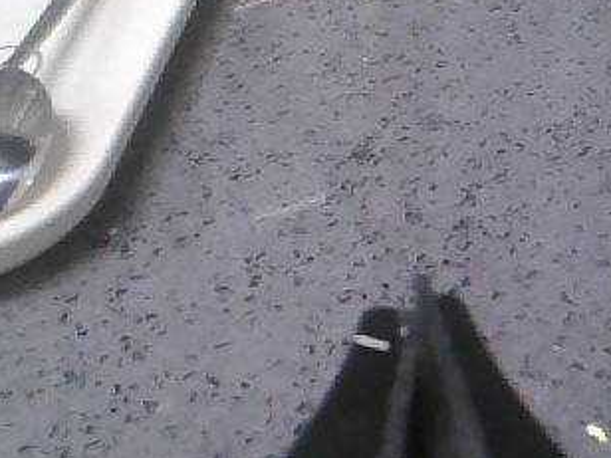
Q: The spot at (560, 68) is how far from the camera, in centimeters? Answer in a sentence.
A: The camera is separated from the spot at (560, 68) by 26.0 centimeters.
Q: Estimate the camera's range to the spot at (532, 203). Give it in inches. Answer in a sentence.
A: The camera sees the spot at (532, 203) at a depth of 8.6 inches.
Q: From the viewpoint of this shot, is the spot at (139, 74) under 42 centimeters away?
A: yes
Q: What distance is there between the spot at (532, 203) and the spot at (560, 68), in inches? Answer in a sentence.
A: The distance separating the spot at (532, 203) and the spot at (560, 68) is roughly 2.3 inches.
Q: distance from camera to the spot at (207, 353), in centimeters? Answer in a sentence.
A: The spot at (207, 353) is at a depth of 19.5 centimeters.
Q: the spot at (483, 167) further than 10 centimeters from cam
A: yes
